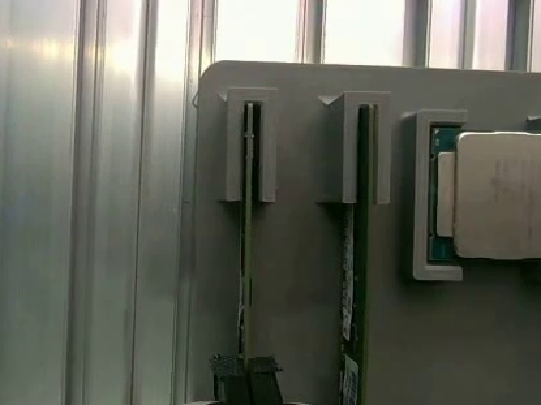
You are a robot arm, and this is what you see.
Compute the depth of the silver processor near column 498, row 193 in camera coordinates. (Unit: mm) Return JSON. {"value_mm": 180}
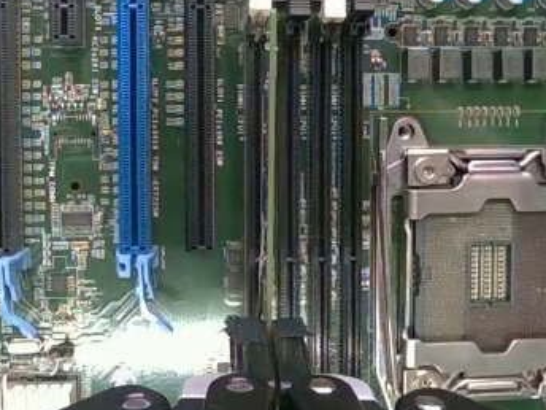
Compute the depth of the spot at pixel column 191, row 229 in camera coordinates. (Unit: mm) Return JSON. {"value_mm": 200}
